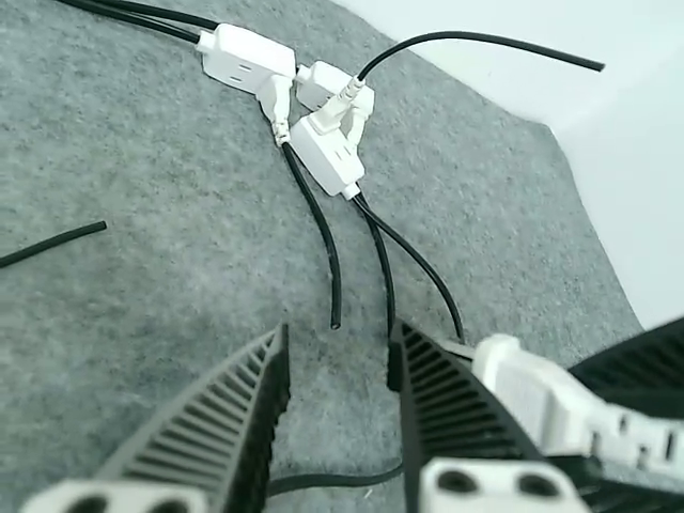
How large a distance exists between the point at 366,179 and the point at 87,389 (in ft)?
0.547

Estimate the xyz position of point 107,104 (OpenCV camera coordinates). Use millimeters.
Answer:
(-82, -54, 178)

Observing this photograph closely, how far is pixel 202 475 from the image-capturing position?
3.08 inches

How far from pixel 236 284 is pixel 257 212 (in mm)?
34

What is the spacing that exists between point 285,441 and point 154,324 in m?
0.068

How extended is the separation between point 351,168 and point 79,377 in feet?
0.484

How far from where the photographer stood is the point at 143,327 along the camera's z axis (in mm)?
166

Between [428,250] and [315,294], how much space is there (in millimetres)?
90

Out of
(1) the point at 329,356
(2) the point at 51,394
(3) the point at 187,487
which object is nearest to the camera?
(3) the point at 187,487

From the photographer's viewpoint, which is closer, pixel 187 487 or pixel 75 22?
pixel 187 487

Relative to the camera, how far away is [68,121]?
0.168 m

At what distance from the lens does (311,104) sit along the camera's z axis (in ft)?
0.809

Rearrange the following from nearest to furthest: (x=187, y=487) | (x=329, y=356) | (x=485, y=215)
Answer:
(x=187, y=487) → (x=329, y=356) → (x=485, y=215)

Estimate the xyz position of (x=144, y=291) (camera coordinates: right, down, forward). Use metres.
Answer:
(-0.065, 0.013, 0.169)

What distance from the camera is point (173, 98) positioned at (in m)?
0.197

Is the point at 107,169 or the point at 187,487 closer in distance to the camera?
the point at 187,487

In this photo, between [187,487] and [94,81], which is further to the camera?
[94,81]

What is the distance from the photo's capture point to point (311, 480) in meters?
0.188

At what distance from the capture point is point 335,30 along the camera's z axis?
0.928 ft

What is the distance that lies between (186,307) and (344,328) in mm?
75

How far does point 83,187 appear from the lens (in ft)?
0.544

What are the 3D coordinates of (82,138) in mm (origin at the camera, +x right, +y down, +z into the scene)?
(-87, -40, 170)

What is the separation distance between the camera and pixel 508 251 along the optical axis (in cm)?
33.5
